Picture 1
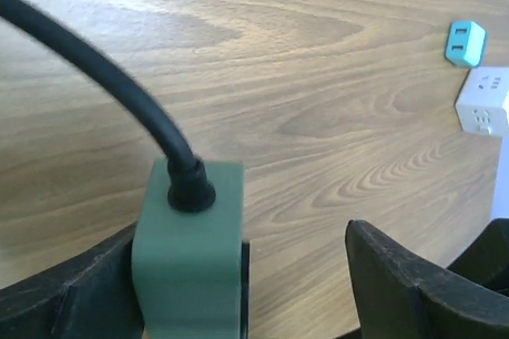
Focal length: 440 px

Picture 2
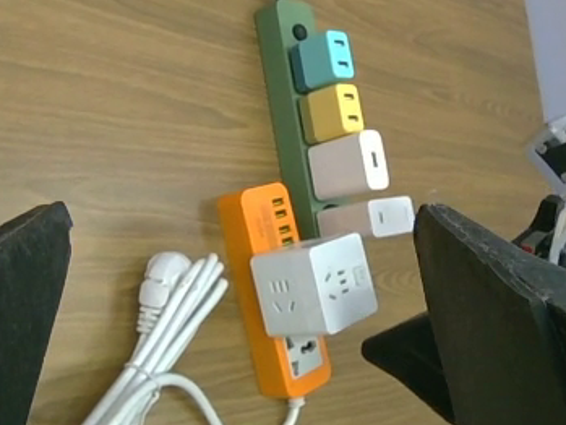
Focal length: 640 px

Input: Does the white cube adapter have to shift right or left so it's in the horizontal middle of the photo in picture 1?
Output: left
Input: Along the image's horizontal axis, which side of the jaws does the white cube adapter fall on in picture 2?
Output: right
